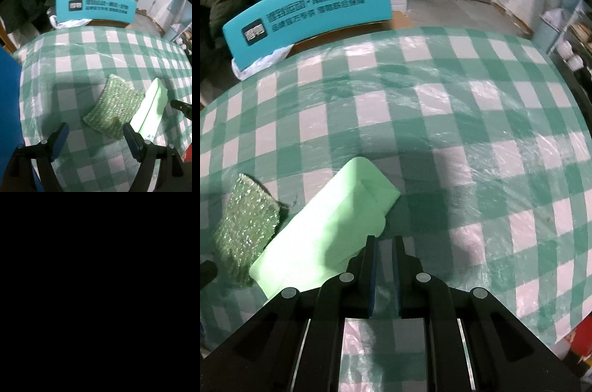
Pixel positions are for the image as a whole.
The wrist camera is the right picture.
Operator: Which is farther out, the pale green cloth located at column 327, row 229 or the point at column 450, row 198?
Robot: The point at column 450, row 198
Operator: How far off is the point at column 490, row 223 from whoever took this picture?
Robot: ~15.1 centimetres
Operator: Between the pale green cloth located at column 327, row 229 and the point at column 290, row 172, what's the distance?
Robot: ~7.8 centimetres
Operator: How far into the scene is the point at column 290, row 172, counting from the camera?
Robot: ~16.1 centimetres
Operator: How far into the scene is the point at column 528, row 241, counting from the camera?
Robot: ~14.5 centimetres
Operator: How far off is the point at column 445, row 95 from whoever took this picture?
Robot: ~16.5 centimetres
